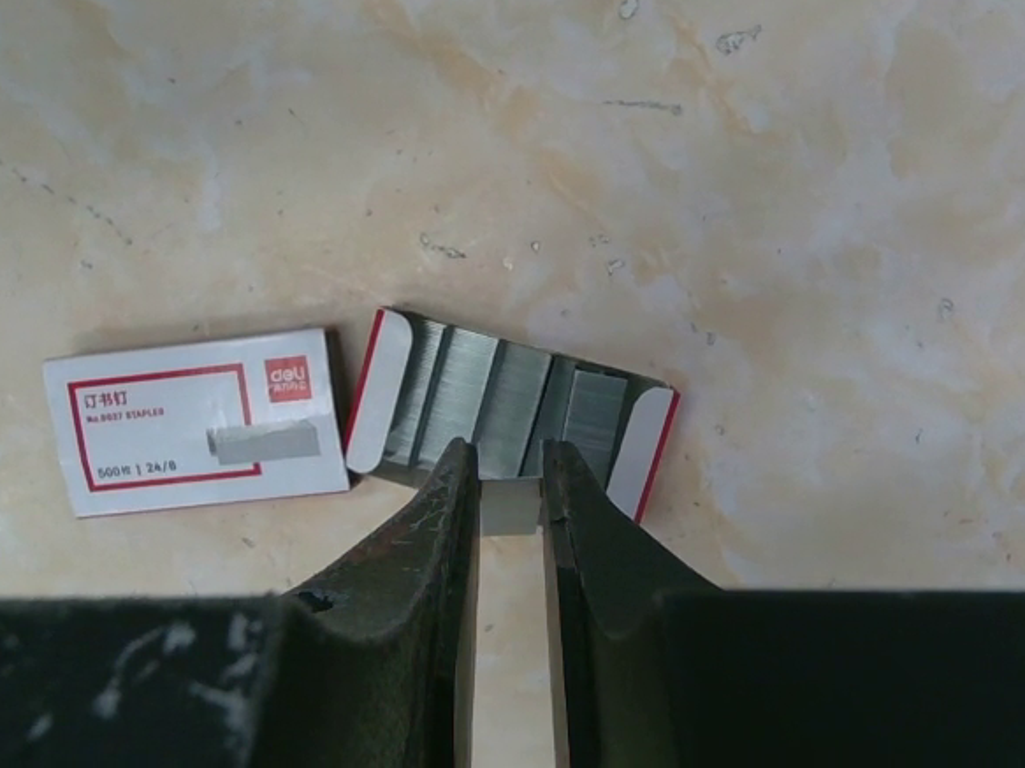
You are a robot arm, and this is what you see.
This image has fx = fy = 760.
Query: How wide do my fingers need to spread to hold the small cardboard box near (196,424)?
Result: 0.037 m
